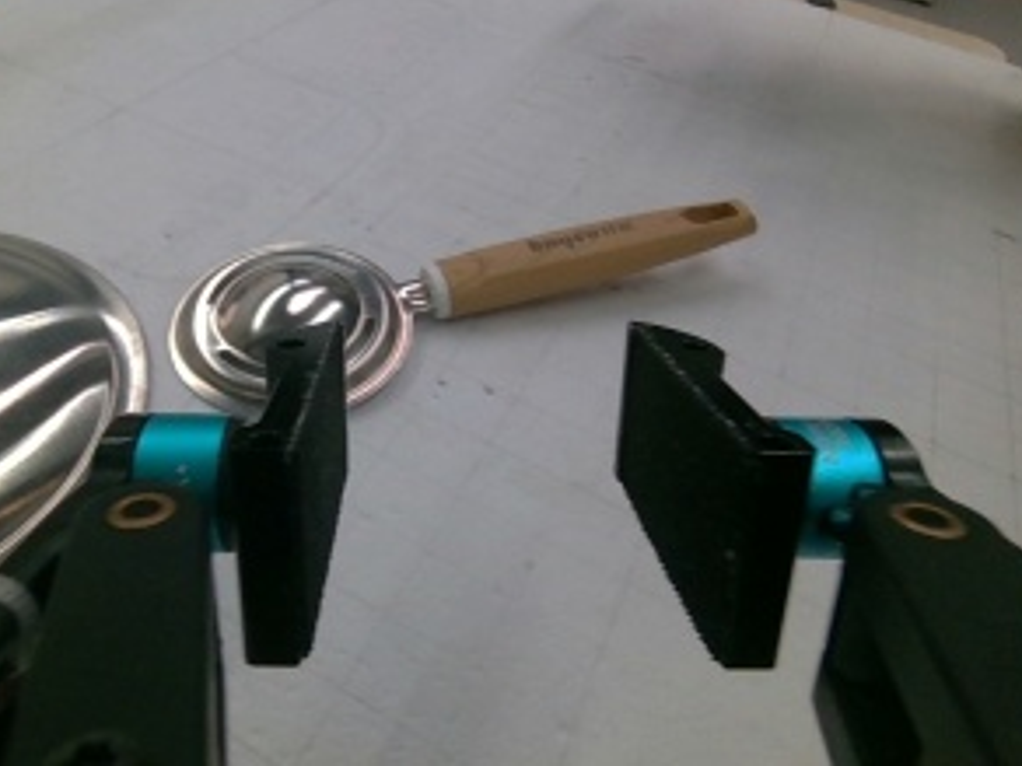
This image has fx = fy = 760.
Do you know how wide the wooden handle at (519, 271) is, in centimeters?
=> The wooden handle at (519, 271): about 1.9 cm.
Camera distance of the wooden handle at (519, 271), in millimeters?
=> Roughly 246 mm.
